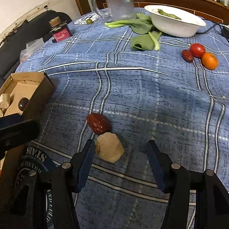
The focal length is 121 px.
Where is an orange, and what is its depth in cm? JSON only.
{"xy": [209, 60], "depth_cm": 15.3}
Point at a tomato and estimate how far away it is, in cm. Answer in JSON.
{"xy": [197, 50], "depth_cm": 16.8}
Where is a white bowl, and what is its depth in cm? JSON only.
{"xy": [177, 26], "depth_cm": 18.3}
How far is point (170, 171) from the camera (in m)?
0.071
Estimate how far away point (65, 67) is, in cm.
18.8
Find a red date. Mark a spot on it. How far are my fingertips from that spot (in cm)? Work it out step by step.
Where the fingertips would meet: pixel (121, 143), depth: about 12.9 cm
Red date: pixel (98, 125), depth: about 13.3 cm
Ahead = object depth - fingertip depth = 13.3 - 12.9 = 0.4 cm
Right of the fingertips: about -2.5 cm
Down from the fingertips: about -2.0 cm
Straight-line distance = sqrt(ahead^2 + right^2 + down^2) = sqrt(0.4^2 + (-2.5)^2 + (-2.0)^2) = 3.2 cm
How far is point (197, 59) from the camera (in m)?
0.180
